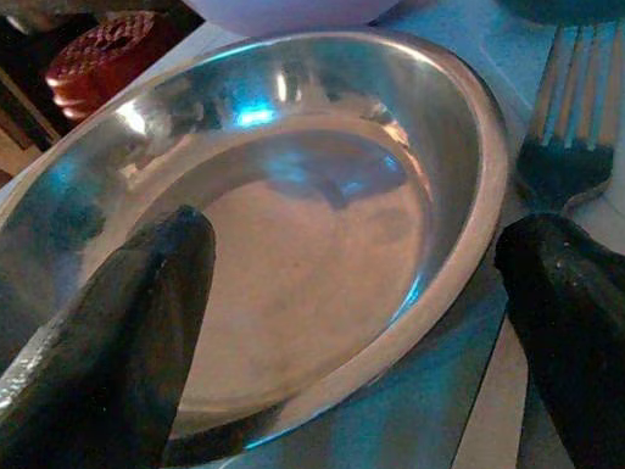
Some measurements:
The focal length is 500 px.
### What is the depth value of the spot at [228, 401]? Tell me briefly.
The depth of the spot at [228, 401] is 0.124 m.

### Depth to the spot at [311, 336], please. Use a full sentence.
Along the camera's viewing axis, the spot at [311, 336] is 0.129 m out.

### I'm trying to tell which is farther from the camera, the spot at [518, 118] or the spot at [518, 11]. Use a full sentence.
Depth comparison of the spot at [518, 118] and the spot at [518, 11]: the farther is the spot at [518, 11].

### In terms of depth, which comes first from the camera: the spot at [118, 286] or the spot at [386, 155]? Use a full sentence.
Of the spot at [118, 286] and the spot at [386, 155], the lower depth value goes to the spot at [118, 286].

